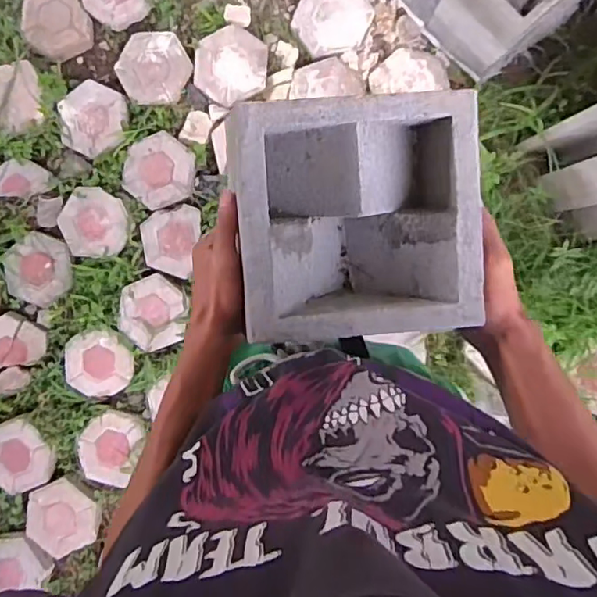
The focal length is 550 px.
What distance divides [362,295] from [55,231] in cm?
118.1

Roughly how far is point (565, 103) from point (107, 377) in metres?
1.340

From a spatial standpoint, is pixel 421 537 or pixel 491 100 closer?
pixel 421 537

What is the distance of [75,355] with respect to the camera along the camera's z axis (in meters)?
1.439

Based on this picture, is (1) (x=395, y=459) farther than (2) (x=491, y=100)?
No

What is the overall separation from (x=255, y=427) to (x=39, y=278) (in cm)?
124.8

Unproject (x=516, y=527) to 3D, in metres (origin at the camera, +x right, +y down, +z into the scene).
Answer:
(0.101, 0.108, 0.295)

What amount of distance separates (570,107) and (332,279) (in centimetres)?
118.1

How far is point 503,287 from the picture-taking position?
49.8 centimetres

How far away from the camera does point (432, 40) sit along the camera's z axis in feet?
4.833

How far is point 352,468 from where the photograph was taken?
1.186 feet

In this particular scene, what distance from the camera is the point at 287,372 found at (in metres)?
0.428

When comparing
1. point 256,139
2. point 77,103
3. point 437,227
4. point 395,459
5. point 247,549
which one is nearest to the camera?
point 247,549

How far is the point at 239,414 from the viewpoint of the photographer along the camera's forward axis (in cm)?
40.6

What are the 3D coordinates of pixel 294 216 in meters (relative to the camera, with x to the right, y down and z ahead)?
(-0.007, -0.074, 0.489)

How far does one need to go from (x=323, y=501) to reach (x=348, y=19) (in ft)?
4.717

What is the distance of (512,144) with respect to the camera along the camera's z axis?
57.22 inches

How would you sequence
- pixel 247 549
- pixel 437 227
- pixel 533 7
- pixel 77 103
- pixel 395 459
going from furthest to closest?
pixel 77 103
pixel 533 7
pixel 437 227
pixel 395 459
pixel 247 549

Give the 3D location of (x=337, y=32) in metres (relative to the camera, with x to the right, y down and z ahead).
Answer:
(0.094, -0.709, 1.444)

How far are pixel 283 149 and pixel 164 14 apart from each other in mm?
1192

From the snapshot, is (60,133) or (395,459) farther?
(60,133)

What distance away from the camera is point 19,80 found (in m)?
1.355

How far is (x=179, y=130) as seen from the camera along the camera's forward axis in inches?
57.38
